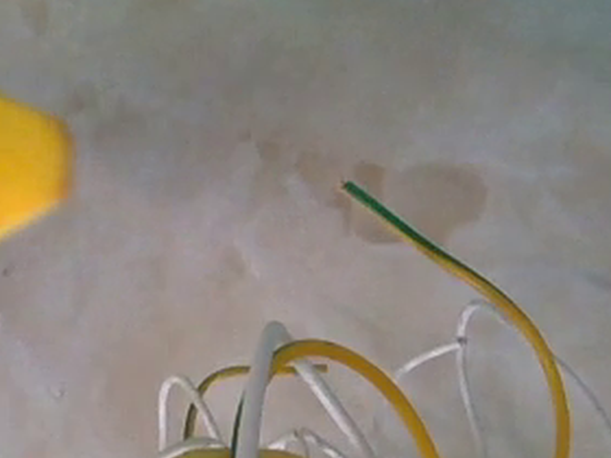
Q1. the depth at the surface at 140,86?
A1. Roughly 0.300 meters from the viewpoint.

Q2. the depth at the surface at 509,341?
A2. Roughly 0.203 meters from the viewpoint.

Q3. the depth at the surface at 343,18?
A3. Roughly 0.263 meters from the viewpoint.

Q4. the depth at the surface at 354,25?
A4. Roughly 0.259 meters from the viewpoint.

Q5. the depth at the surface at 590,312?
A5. Roughly 0.197 meters from the viewpoint.

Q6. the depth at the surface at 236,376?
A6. Roughly 0.237 meters from the viewpoint.

